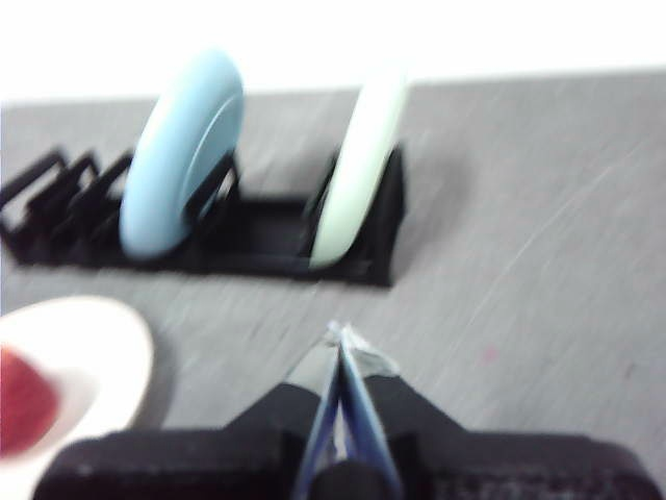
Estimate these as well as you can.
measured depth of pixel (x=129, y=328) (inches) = 14.7
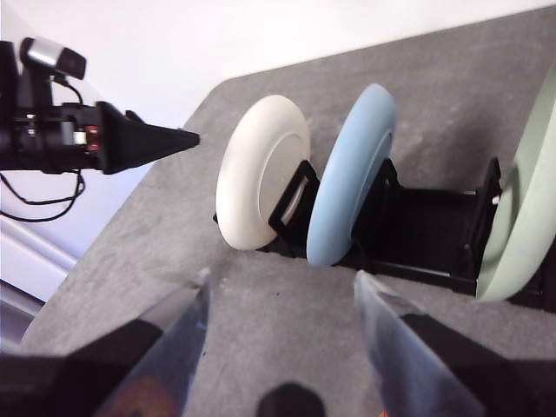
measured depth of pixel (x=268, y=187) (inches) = 18.3
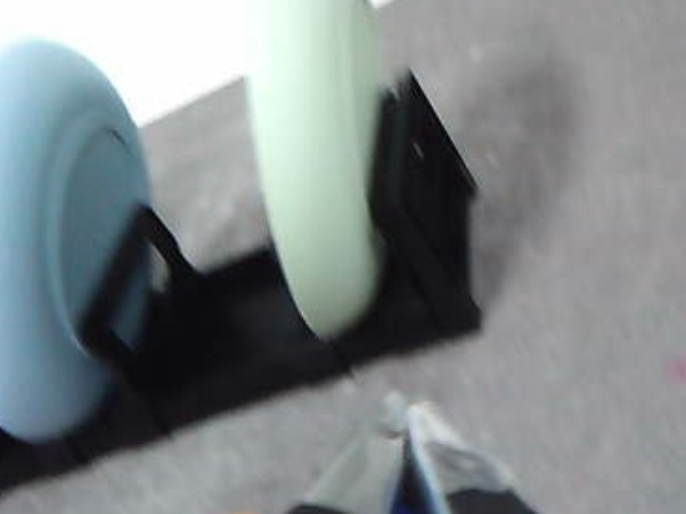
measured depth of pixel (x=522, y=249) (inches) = 16.2
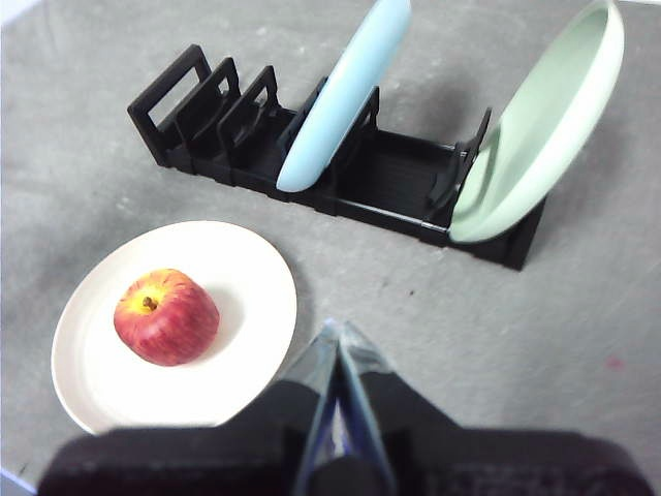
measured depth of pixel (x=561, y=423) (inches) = 13.1
